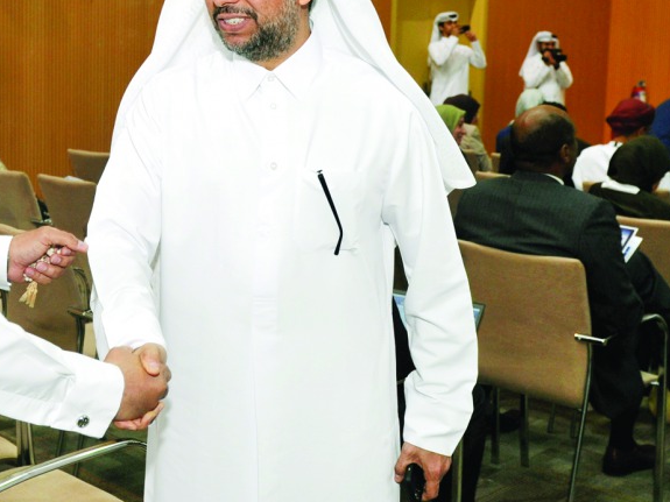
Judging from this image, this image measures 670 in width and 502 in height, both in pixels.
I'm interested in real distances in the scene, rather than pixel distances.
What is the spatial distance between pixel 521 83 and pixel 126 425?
1124 centimetres

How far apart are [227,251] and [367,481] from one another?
54cm

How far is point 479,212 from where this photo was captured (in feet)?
12.7

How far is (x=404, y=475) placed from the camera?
2.20 m

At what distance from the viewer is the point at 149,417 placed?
6.17 feet

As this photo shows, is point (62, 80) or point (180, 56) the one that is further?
point (62, 80)

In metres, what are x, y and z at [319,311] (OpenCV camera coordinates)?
(-0.03, 0.12, 2.09)

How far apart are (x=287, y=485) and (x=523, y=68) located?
10.3 metres

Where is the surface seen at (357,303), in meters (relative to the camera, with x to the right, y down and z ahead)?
(0.04, 0.10, 2.13)

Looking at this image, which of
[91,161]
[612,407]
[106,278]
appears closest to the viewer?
[106,278]

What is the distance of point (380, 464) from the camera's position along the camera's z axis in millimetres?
2167

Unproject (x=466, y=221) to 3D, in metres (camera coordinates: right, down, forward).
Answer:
(0.48, -0.11, 3.91)

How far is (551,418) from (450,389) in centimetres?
283

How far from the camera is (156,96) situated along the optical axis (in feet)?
7.28

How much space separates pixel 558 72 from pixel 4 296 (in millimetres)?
8546

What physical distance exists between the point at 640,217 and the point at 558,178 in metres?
1.13

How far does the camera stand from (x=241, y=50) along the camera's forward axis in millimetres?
2145

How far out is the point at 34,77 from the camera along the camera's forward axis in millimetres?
7793

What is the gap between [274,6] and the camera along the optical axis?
7.04 ft

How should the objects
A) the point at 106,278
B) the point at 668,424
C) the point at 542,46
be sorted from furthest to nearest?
the point at 542,46, the point at 668,424, the point at 106,278

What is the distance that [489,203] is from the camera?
3836mm

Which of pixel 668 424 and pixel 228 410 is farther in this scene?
pixel 668 424

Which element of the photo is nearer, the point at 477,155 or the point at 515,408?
the point at 515,408
